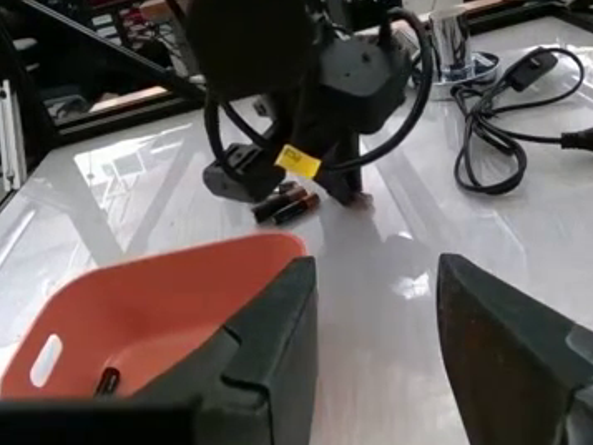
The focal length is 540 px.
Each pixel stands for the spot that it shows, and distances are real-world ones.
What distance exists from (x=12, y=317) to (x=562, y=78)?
1.725 ft

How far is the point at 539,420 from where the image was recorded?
0.215 feet

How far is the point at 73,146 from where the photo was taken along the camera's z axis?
0.74 meters

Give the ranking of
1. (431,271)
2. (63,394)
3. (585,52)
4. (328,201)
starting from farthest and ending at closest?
(585,52) → (328,201) → (431,271) → (63,394)

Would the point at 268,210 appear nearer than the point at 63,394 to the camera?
No

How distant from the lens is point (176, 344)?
338 mm

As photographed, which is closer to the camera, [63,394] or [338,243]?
[63,394]

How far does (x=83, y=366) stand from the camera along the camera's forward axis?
0.32 meters

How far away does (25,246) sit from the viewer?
20.57 inches

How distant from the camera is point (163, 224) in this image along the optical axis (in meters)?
0.49

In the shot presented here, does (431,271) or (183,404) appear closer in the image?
(183,404)

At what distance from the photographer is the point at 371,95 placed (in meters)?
0.30

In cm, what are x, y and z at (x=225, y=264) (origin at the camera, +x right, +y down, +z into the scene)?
(-4.1, 2.4, 32.2)

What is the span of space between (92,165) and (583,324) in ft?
1.86

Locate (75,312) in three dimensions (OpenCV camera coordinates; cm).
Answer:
(-12.7, 5.2, 32.4)

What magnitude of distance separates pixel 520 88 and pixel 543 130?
83mm

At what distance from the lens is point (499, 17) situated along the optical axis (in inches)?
27.50

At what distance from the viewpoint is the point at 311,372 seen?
3.59 inches

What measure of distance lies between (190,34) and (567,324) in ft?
0.73

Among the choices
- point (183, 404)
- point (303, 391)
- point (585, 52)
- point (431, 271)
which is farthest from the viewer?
point (585, 52)

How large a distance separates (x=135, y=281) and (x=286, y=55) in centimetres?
16.3

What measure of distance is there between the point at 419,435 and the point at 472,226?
161mm

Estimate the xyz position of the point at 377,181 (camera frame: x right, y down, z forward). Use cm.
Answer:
(6.8, -3.4, 44.6)
